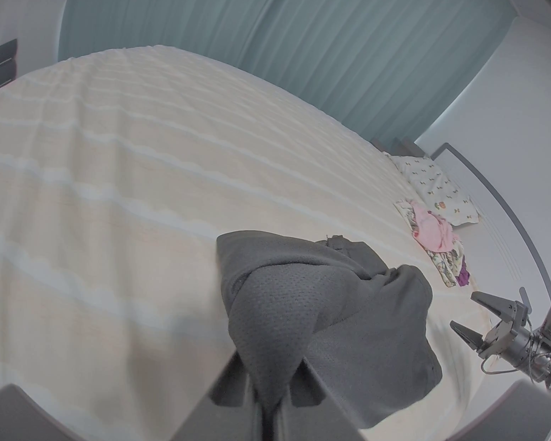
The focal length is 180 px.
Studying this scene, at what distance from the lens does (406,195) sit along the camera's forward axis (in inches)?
28.73

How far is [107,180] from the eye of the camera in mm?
124

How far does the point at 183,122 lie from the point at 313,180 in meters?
0.22

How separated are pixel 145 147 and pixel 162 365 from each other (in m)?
0.21

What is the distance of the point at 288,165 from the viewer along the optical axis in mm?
295

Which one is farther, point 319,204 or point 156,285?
point 319,204

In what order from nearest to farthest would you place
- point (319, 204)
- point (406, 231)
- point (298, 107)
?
point (319, 204), point (406, 231), point (298, 107)

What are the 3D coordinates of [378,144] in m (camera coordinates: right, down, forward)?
(0.930, -0.704, 1.514)

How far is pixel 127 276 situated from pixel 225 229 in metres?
0.09

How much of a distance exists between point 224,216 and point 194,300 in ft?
0.27

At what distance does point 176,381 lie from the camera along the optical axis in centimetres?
7.1

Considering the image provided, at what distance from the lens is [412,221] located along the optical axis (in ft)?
1.56

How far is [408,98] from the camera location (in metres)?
1.21

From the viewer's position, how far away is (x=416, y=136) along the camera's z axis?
1489 millimetres

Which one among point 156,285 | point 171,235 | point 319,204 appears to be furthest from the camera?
point 319,204

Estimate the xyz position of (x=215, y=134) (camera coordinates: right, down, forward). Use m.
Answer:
(-0.086, -0.127, 0.253)

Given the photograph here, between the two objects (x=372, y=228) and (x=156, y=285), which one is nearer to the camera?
(x=156, y=285)

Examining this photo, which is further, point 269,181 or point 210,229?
point 269,181

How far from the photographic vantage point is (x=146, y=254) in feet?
0.36

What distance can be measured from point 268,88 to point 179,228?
839 millimetres

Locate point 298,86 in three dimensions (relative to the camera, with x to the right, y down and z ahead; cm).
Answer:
(18.0, -100.1, 121.3)

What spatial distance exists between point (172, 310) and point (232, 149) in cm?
21.5

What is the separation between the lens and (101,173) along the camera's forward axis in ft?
0.41
